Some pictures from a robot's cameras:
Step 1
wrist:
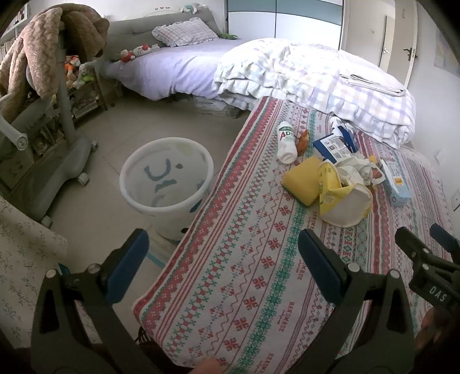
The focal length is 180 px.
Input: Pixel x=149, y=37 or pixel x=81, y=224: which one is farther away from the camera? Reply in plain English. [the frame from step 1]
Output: Seen from the camera, of pixel x=149, y=37 and pixel x=81, y=224 the further one is pixel x=149, y=37.
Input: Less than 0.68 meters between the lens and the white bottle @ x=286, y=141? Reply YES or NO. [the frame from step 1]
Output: YES
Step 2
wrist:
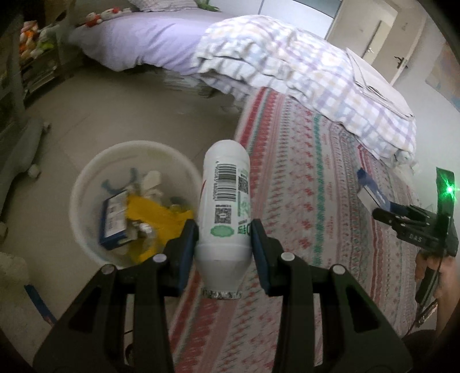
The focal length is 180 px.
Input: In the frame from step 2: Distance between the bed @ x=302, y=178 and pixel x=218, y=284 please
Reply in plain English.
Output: The distance from the bed @ x=302, y=178 to pixel x=218, y=284 is 0.225 meters.
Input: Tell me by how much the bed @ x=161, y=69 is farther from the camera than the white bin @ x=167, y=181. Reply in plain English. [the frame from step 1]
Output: Subtracting the depth of the white bin @ x=167, y=181 from that of the bed @ x=161, y=69 gives 0.322 meters.
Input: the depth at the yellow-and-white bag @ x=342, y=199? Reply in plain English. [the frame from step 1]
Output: The picture puts the yellow-and-white bag @ x=342, y=199 at a depth of 0.177 meters.
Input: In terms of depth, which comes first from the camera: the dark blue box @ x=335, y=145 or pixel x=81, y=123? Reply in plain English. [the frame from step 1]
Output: Between the dark blue box @ x=335, y=145 and pixel x=81, y=123, the one closer to the camera is the dark blue box @ x=335, y=145.
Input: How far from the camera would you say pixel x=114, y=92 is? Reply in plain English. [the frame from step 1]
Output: Judging by eye, pixel x=114, y=92 is 1.288 meters from the camera.
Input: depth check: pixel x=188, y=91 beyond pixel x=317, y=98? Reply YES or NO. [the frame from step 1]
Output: YES
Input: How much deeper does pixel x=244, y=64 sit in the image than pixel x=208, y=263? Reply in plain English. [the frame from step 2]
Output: How much farther pixel x=244, y=64 is than pixel x=208, y=263 from the camera: 0.274 meters.
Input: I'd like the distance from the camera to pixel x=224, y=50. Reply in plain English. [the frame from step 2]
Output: The picture puts pixel x=224, y=50 at a depth of 0.347 meters.
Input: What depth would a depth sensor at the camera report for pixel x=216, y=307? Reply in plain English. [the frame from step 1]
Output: The z-distance from the camera to pixel x=216, y=307 is 0.161 meters.
